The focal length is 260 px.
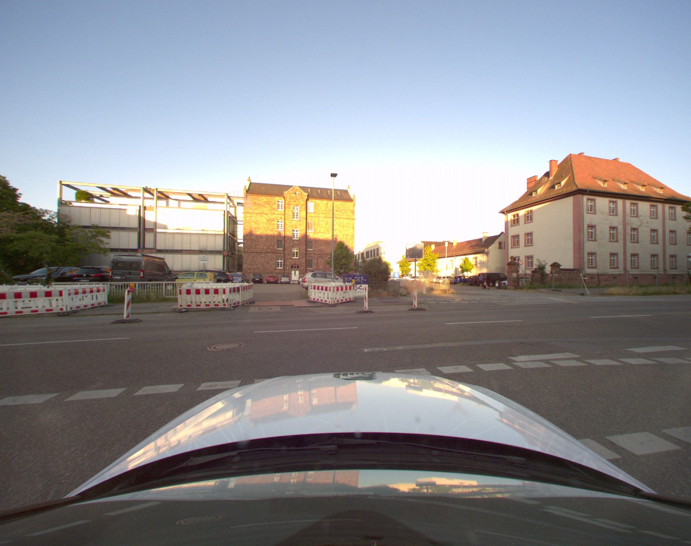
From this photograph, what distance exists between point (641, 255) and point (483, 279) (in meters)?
22.9

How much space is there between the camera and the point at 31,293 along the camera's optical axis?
10.7 meters

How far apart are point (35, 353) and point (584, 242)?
4334 cm

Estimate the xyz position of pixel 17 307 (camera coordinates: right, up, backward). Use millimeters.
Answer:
(-15290, -1590, -12539)

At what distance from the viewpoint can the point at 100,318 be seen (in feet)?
33.3

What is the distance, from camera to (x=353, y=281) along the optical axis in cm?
1559

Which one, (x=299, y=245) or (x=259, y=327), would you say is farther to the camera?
(x=299, y=245)

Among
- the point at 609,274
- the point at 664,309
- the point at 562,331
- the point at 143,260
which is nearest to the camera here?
the point at 562,331

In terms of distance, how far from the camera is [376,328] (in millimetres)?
7382

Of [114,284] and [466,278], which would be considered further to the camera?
[466,278]

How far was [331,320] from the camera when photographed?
9.08 m

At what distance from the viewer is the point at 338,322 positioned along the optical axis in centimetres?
852

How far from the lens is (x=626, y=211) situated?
3269 centimetres

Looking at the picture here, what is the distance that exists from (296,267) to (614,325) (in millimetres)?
48858

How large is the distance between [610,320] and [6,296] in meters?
22.0

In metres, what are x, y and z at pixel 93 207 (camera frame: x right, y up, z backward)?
(-43.19, 10.97, -45.87)

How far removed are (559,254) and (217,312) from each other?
39726 millimetres

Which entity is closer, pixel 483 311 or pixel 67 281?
pixel 483 311

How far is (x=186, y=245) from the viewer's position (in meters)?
48.8

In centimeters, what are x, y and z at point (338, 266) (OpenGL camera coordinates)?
(-132, 109, -4666)

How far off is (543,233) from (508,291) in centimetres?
1810

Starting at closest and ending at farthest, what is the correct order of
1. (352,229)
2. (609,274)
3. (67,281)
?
(67,281)
(609,274)
(352,229)

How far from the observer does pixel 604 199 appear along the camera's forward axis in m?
31.8
